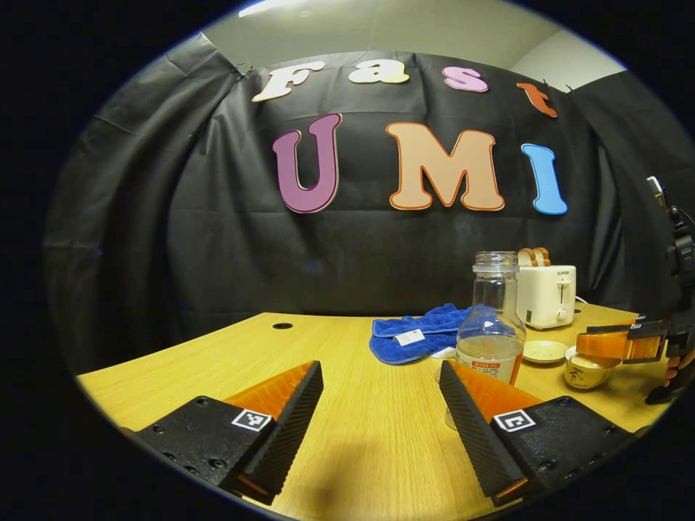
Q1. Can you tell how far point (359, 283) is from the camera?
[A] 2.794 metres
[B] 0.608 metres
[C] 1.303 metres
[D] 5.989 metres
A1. B

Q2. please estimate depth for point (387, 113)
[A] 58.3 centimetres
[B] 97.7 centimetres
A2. A

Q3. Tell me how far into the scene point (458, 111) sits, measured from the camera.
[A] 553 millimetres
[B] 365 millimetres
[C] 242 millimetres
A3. A

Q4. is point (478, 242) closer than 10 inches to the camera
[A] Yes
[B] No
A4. B

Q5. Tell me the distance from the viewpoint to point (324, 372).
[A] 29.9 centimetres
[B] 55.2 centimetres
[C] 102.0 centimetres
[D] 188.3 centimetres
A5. A

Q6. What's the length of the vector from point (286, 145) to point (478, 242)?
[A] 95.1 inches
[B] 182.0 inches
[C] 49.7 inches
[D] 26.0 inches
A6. D

